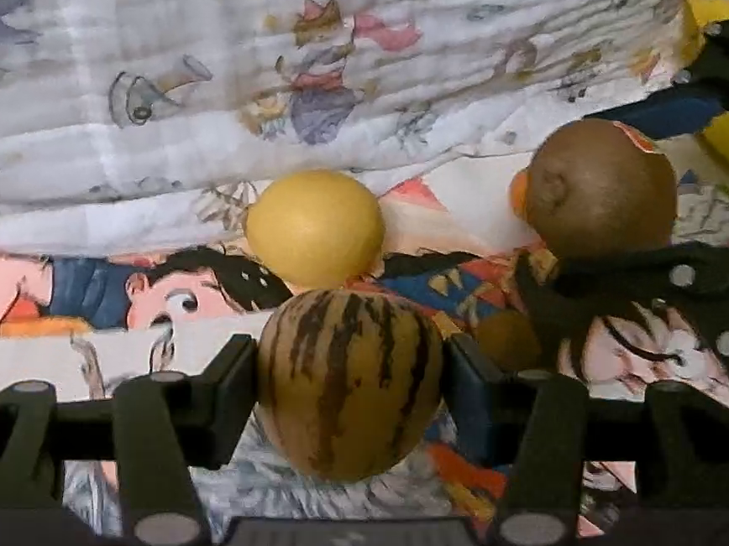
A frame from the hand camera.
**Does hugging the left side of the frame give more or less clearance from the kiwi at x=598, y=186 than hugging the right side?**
more

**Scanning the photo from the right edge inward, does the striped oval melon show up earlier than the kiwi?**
no

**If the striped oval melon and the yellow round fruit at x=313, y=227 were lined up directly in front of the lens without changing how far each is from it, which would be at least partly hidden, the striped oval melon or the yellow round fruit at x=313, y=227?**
the yellow round fruit

